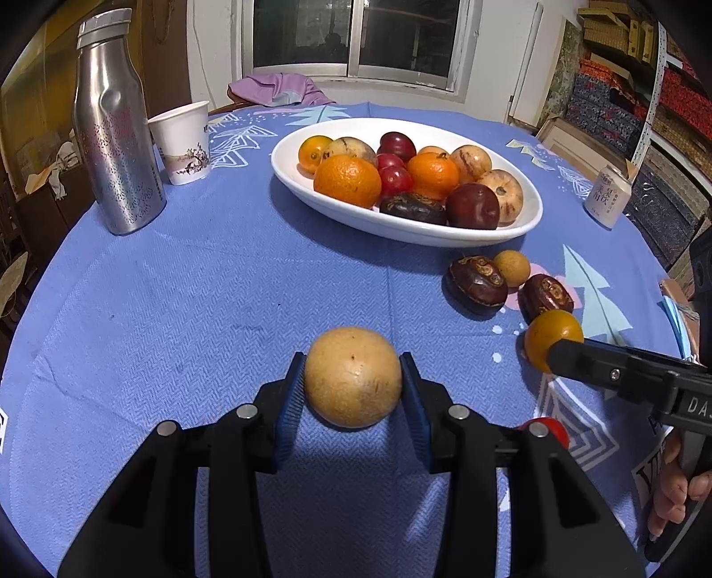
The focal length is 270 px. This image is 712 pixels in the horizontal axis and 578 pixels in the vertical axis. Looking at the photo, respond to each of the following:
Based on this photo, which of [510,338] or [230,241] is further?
[230,241]

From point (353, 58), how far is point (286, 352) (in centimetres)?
147.1

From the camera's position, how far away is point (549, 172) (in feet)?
1.203

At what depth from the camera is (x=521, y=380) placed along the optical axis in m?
0.129

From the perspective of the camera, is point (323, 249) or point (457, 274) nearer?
point (457, 274)

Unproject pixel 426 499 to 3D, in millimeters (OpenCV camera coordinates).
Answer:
(32, 89, 90)

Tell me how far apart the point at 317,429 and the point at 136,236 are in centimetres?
22.2

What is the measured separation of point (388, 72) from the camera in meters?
1.063

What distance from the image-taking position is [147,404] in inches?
4.01

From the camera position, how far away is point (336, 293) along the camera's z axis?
0.160 m

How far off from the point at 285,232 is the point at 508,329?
16.7 centimetres

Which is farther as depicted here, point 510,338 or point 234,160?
point 234,160

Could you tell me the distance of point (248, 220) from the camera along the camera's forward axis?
0.657 feet

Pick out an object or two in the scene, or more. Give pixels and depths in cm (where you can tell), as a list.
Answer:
- white oval bowl (401, 229): 15.1 cm
- steel bottle (116, 129)
- purple cloth (276, 89): 80.2 cm
- round tan fruit (352, 374): 9.8 cm
- drink can (608, 196)
- small red fruit (559, 433)

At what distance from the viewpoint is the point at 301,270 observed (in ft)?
0.557

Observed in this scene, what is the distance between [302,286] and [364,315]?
4.1cm

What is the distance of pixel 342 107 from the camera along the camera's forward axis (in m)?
0.438

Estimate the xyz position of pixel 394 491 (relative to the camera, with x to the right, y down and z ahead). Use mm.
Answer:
(18, 84, 92)
